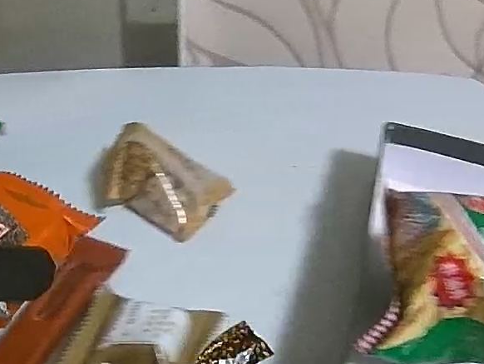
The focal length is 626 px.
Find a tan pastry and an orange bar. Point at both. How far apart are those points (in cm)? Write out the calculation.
Tan pastry: pixel (160, 183), depth ≈ 34.9 cm
Orange bar: pixel (49, 330), depth ≈ 28.8 cm
Gap across the image ≈ 9.0 cm
Depth gap = 34.9 − 28.8 = 6.1 cm
Distance = √(gap across the image² + depth gap²) = √(9.0² + 6.1²) = 10.9 cm
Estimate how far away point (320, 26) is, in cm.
62.8
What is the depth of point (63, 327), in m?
0.292
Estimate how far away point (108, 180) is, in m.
0.360
